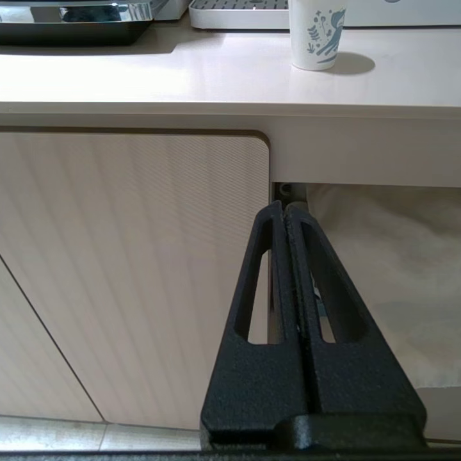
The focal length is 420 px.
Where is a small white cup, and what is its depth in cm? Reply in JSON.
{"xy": [312, 52], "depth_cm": 46.9}
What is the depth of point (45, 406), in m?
1.001
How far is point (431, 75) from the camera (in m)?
0.472
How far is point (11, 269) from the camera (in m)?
0.643
